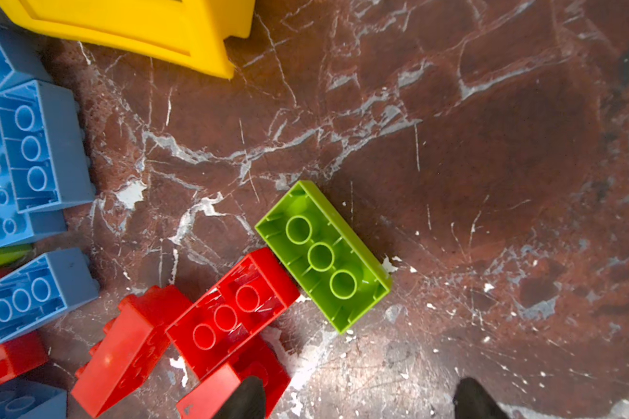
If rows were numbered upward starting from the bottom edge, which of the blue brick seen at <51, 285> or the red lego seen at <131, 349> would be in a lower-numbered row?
the red lego

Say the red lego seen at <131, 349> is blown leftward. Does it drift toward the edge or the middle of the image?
the edge

